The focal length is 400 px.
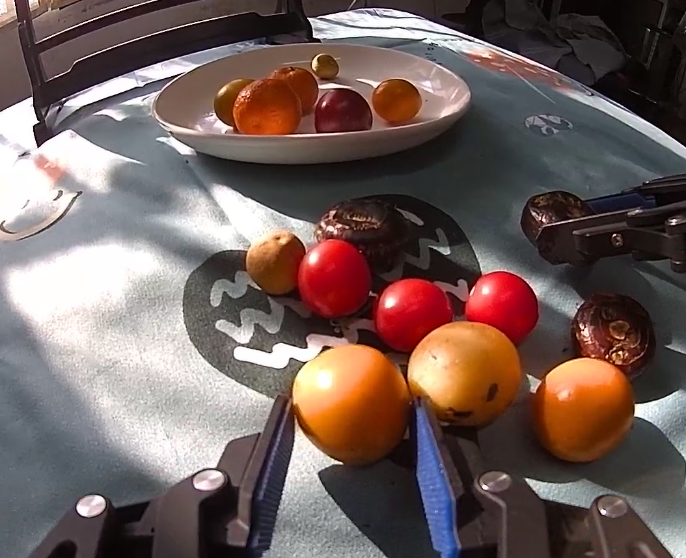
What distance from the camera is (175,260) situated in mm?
191

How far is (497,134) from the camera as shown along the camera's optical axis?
29.1 cm

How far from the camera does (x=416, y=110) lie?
27.6 centimetres

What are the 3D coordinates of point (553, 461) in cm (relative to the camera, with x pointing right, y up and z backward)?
(7.7, -6.5, -12.0)

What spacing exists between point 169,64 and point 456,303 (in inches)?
20.92

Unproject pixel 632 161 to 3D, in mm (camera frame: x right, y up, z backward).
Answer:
(247, 105, -267)

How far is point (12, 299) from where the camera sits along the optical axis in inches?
6.67

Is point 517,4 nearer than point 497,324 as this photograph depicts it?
No

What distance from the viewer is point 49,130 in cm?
33.0

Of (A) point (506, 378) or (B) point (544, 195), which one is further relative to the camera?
(B) point (544, 195)

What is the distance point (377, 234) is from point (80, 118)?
0.379m

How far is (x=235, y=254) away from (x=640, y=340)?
0.193 m

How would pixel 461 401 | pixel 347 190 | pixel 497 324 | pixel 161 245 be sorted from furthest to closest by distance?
1. pixel 347 190
2. pixel 161 245
3. pixel 497 324
4. pixel 461 401

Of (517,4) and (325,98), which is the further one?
(517,4)

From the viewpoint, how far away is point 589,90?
0.423 metres

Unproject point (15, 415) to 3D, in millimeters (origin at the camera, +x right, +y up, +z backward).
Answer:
(-146, -57, -125)

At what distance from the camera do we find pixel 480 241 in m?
0.206

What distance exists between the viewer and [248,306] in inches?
6.84

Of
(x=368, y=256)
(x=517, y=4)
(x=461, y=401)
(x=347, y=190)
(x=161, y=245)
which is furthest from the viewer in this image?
(x=517, y=4)

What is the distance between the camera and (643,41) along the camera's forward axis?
0.897 m

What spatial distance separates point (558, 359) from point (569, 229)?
0.057m

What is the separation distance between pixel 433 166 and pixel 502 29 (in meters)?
1.071

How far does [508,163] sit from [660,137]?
28.7 centimetres
